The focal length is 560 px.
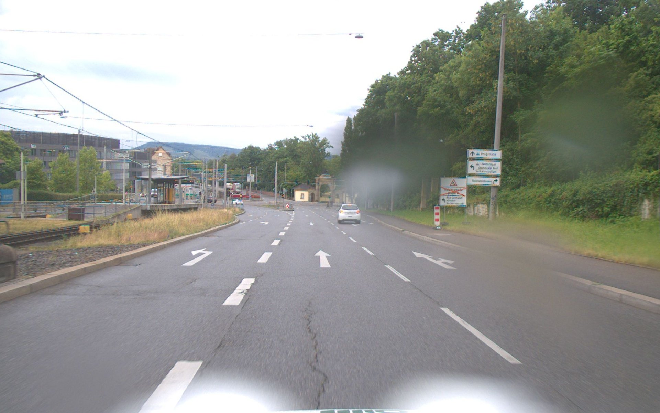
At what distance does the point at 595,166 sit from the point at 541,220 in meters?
3.75

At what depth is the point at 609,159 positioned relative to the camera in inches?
1024

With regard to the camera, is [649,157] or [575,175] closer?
[649,157]

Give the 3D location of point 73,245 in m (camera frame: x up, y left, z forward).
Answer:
(-1.42, 9.13, 19.36)

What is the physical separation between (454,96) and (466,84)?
19.8 feet

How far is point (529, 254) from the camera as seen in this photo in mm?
16178

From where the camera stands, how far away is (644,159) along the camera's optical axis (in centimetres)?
2302

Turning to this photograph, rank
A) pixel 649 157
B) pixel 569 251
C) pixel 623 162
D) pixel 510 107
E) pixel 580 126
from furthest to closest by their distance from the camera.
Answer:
pixel 510 107 → pixel 580 126 → pixel 623 162 → pixel 649 157 → pixel 569 251

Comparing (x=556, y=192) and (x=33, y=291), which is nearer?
(x=33, y=291)

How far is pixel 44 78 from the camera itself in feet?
72.3

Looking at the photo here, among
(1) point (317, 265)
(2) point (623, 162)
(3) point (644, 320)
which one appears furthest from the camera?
(2) point (623, 162)

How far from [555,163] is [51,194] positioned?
72.3 m

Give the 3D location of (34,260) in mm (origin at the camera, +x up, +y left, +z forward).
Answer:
(-1533, 8458, 15625)

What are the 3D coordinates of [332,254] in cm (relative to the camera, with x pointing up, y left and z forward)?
(-151, 10, 1730)

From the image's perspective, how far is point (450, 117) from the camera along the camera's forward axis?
5860cm

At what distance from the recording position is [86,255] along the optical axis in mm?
16178

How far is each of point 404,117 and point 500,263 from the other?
6043 cm

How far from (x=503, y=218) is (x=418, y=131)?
37.7 m

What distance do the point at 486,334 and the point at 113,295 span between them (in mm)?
6025

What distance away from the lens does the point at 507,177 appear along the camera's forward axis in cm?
3874

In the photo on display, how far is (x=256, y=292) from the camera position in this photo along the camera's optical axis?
379 inches

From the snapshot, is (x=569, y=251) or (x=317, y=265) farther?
(x=569, y=251)

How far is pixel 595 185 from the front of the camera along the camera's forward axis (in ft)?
75.2
